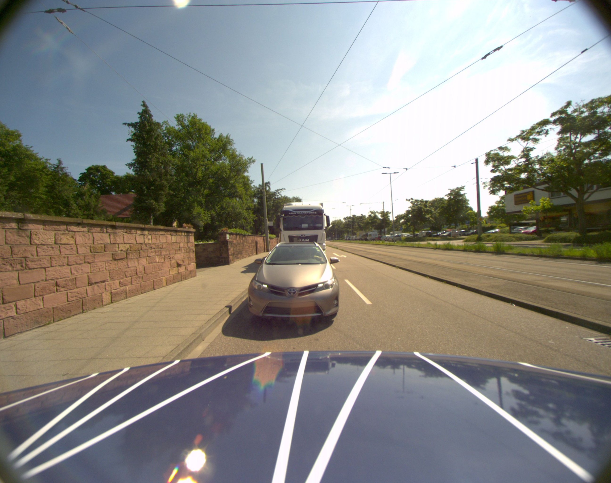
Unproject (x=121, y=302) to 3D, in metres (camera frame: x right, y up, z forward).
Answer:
(-4.62, -1.45, 5.36)

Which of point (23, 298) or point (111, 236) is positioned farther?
point (111, 236)

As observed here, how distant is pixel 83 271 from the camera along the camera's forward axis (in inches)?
177

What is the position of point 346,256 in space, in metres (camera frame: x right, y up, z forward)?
(3.57, -1.09, 19.39)

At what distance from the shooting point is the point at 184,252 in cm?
824

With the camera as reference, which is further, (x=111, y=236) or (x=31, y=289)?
(x=111, y=236)

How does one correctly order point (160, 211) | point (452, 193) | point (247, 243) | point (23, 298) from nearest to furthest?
point (23, 298) < point (160, 211) < point (247, 243) < point (452, 193)

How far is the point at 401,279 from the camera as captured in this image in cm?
836

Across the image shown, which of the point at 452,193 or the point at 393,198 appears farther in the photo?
the point at 452,193

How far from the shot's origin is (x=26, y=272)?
11.8 ft

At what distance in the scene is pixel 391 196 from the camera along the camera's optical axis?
97.5 ft

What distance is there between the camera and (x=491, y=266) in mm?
9588

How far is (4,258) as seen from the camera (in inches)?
131

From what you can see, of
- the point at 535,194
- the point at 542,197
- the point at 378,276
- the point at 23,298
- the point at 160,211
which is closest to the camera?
the point at 23,298

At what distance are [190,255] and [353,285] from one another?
21.2ft

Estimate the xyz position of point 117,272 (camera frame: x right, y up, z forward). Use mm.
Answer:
(-4667, -699, 5308)

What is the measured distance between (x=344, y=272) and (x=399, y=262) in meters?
4.58

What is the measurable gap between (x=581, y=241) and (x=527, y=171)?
7583mm

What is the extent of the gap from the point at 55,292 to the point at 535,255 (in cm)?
1733

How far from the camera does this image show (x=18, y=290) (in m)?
3.47

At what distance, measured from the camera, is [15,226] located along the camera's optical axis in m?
3.45

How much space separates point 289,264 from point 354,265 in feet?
25.4

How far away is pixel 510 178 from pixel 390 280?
19.0 m
